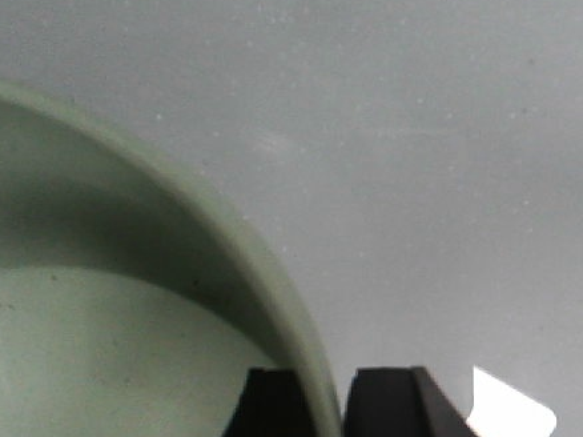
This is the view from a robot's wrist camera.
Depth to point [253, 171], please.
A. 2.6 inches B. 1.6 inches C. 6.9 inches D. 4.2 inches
C.
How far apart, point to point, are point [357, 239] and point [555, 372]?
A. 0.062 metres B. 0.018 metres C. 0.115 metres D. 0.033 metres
A.
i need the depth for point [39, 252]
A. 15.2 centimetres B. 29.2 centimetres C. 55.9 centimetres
A.
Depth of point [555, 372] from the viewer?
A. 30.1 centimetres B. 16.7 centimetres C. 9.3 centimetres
B.
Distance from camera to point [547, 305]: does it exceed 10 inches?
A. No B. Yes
A.
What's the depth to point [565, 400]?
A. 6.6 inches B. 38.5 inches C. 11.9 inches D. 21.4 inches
A.
